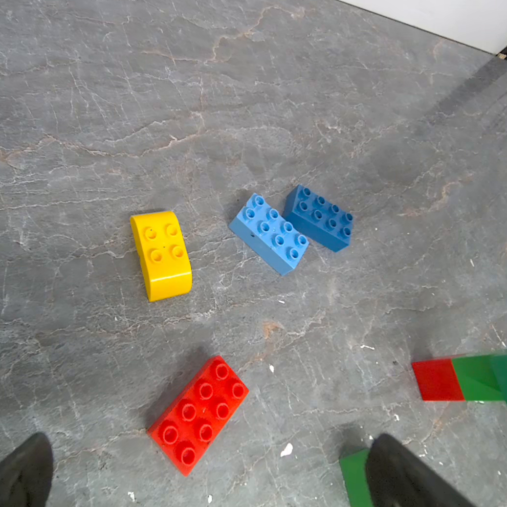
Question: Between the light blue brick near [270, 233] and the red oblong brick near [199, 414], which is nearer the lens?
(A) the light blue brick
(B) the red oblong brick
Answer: B

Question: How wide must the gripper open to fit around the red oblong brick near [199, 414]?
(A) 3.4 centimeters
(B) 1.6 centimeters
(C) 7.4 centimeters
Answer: A

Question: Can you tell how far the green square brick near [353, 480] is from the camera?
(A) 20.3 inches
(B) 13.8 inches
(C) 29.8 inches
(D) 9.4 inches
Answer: D

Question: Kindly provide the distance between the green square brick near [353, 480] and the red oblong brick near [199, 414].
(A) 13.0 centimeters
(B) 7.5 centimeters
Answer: A

